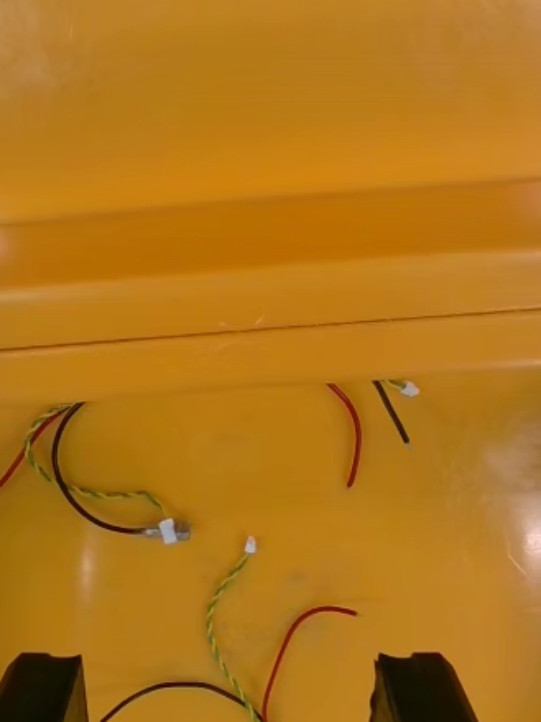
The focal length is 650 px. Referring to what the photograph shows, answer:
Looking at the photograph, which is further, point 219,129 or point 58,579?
point 58,579

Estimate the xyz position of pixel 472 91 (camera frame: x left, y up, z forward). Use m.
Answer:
(-0.060, 0.080, 0.195)

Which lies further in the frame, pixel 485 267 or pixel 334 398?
pixel 334 398

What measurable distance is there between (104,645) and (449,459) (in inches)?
6.51

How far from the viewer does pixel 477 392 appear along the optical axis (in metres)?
0.235

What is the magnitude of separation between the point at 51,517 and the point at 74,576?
0.098ft

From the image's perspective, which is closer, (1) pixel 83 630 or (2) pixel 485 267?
(2) pixel 485 267

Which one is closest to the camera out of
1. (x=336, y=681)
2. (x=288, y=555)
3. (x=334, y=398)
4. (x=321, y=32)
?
(x=321, y=32)

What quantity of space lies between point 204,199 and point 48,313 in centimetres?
7.4

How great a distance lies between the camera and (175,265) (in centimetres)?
15.6

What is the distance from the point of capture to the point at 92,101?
19.1 cm

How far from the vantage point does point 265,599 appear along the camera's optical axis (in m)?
0.268

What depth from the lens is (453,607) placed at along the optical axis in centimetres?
27.3

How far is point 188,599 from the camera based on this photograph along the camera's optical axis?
0.876 ft

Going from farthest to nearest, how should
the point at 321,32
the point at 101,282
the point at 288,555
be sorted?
1. the point at 288,555
2. the point at 321,32
3. the point at 101,282

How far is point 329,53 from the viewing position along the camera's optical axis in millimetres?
189

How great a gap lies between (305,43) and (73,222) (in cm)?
8.7

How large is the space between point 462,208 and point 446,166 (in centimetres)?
2.5

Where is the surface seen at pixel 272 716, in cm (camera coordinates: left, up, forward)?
(-0.1, -16.2, 29.5)

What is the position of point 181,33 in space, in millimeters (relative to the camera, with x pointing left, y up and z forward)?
(26, 95, 185)

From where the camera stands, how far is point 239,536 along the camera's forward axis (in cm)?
25.5

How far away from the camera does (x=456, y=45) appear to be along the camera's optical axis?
0.624ft
